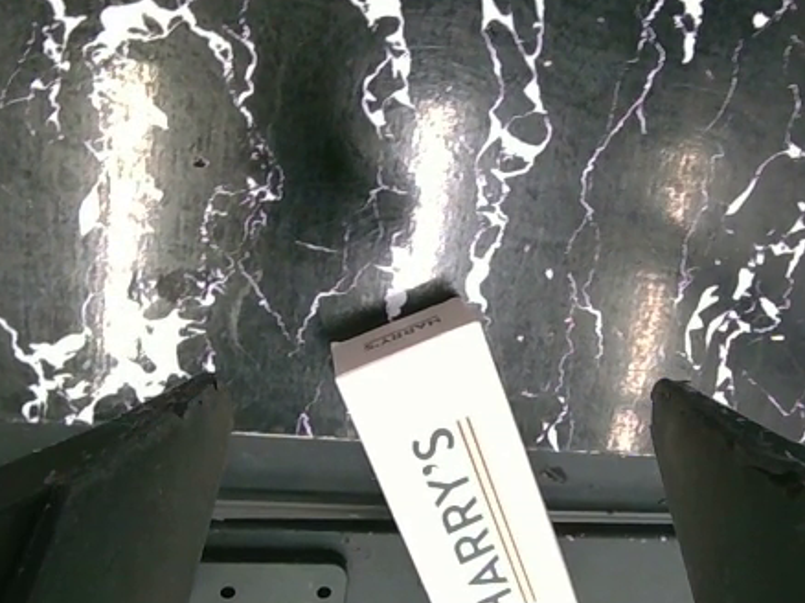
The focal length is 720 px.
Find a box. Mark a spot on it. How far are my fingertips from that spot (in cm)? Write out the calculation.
Where the fingertips would meet: at (445, 395), depth ≈ 14.9 cm
Box: at (418, 379), depth ≈ 26.3 cm
Forward = object depth - fingertip depth = 26.3 - 14.9 = 11.4 cm
Right of the fingertips ≈ -1.1 cm
Down from the fingertips ≈ 0.9 cm
Distance = √(forward² + right² + down²) = √(11.4² + (-1.1)² + 0.9²) = 11.5 cm
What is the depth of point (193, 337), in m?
0.275
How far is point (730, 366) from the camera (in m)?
0.334
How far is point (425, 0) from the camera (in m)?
0.258
